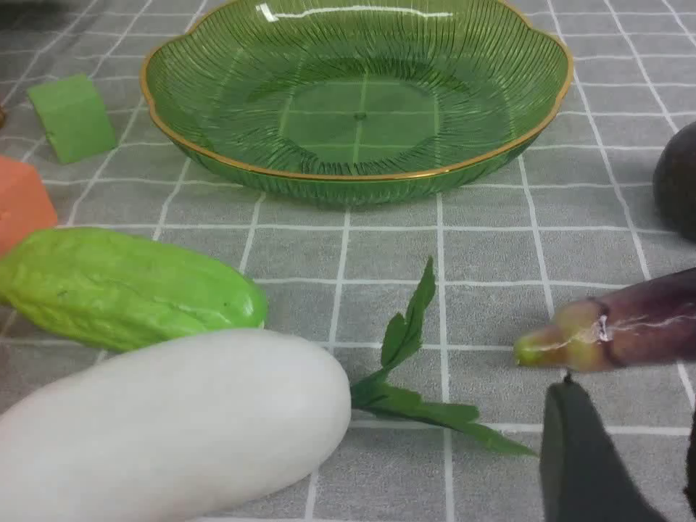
Query: What is the distance between the camera and the spot at (552, 72) in cm? Leave out the unit.
Result: 39.7
Query: What is the distance between the camera and the spot at (511, 103) in cm? Leave out the unit.
Result: 42.1
Query: What is the distance between the camera and the spot at (30, 307) in cm? Leave out the unit.
Result: 27.1
Query: What is the distance between the camera and the spot at (443, 358) in cm? Leave out the unit.
Result: 27.5
Query: What is the distance between the camera and the spot at (328, 101) in cm? Leave out the unit.
Result: 44.9
Query: What is the distance between the camera and the spot at (647, 299) in cm? Leave out the unit.
Result: 24.2
Query: In this picture, how far from the camera is the spot at (228, 83) in cm? Leave out the unit.
Result: 44.9
Query: how far apart the spot at (443, 358) and the spot at (647, 299)
Answer in cm. Leave out the unit.
Result: 8.4
